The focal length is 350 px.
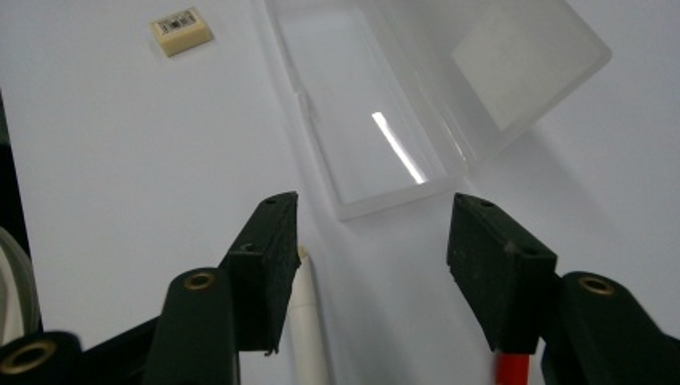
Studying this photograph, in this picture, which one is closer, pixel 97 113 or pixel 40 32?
pixel 97 113

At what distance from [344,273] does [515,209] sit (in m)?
0.099

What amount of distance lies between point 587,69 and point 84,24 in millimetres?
309

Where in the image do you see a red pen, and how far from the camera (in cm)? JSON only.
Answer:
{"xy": [512, 366], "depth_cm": 14.4}

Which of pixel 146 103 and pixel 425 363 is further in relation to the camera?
pixel 146 103

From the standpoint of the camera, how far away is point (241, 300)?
7.4cm

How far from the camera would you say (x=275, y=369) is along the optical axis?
149mm

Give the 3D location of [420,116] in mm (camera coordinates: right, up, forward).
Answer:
(50, 47, 215)

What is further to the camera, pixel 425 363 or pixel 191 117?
pixel 191 117

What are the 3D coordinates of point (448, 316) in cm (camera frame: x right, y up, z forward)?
(5.0, -5.8, 16.1)

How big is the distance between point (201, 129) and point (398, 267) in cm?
13.9

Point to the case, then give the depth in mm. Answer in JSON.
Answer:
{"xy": [377, 121], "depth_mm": 213}

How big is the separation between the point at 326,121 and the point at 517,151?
115 mm

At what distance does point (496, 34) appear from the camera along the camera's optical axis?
0.163m

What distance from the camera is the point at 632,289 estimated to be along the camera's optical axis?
16.9 cm

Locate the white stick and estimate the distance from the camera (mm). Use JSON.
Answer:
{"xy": [310, 321], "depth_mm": 155}

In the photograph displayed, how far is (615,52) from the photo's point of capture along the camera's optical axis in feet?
0.803

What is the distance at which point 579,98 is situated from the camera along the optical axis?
22.5 cm

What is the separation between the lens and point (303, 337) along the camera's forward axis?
15.2 cm

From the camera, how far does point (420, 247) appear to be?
176 millimetres
